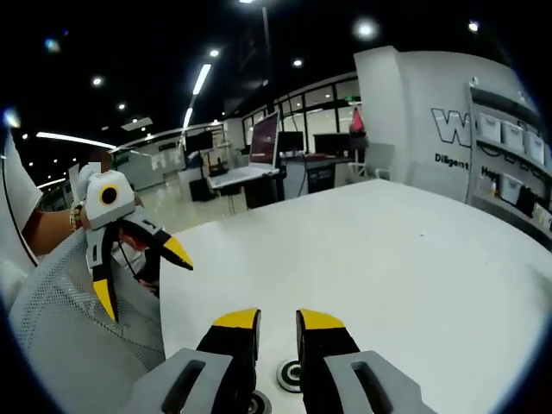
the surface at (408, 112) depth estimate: 149.9cm
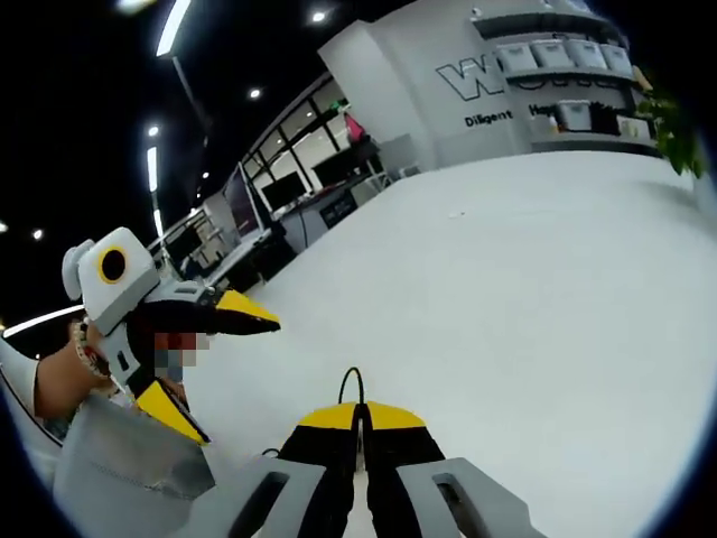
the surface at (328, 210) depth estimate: 211.8cm
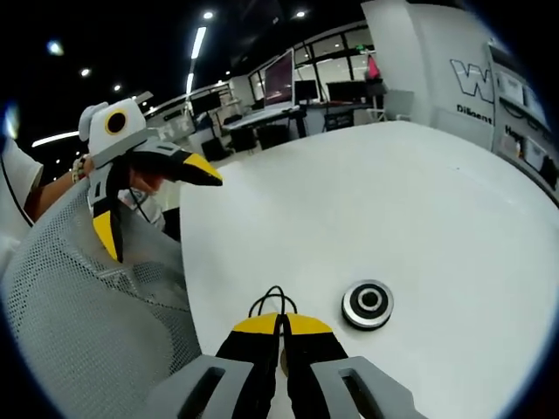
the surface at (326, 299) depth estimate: 15.1cm
